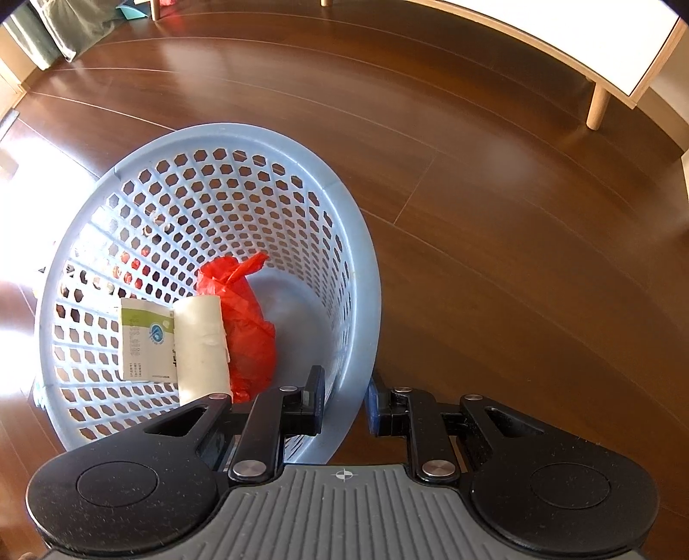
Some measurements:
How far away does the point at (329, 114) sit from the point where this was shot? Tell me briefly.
46.5 centimetres from the camera.
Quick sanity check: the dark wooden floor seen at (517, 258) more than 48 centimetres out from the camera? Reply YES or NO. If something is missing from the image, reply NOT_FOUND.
NO
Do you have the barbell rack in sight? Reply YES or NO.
NO
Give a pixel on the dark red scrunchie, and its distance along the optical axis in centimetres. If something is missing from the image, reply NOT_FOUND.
NOT_FOUND
